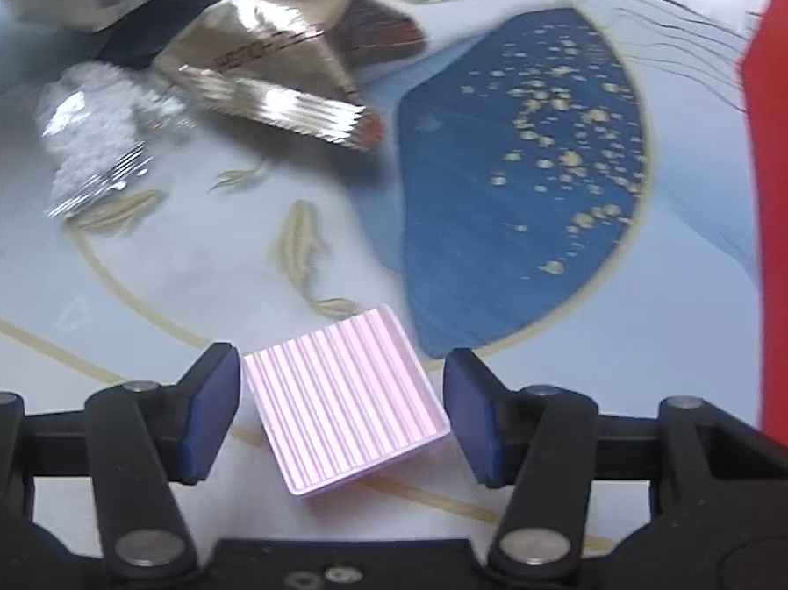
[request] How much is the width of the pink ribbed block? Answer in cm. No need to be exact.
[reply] About 4 centimetres
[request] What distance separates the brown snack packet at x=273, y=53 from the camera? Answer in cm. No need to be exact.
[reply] About 23 centimetres
